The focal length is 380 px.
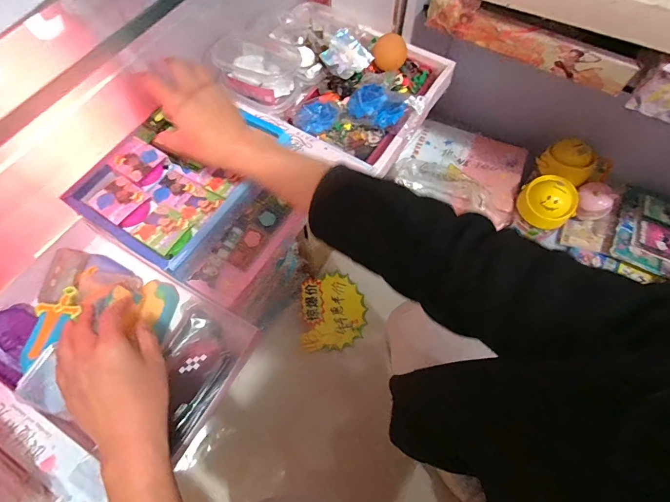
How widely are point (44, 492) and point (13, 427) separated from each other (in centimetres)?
7.4

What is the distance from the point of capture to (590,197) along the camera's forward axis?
2.626 ft

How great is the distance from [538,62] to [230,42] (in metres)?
0.442

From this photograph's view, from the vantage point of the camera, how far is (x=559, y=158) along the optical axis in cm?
80.6

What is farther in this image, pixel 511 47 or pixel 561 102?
pixel 561 102

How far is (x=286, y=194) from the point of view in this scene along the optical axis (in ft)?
1.240

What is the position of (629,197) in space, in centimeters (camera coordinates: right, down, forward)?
(68.6, -12.5, 88.4)

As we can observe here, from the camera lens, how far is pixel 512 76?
2.817 ft

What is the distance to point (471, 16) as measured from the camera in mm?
526

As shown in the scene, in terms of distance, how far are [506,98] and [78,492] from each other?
105.9 cm

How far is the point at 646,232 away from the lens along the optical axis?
0.823 meters

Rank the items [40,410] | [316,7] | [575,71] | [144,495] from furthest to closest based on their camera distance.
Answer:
[316,7] > [575,71] > [40,410] > [144,495]

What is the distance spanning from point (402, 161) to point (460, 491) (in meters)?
0.589

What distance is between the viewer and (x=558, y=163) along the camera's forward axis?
31.67 inches

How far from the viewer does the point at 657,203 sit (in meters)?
0.854

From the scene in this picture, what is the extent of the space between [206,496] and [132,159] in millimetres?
685

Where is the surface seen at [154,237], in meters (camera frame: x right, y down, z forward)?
(-0.196, -0.015, 0.413)

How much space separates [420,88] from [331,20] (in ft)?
0.682

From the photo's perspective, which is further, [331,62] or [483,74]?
[483,74]

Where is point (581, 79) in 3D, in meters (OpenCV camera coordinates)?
(0.339, -0.235, 0.521)

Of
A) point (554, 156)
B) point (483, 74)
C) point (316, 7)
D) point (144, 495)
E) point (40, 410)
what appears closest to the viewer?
point (144, 495)

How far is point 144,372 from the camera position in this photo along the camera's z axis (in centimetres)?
32.4

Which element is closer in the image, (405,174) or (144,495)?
(144,495)
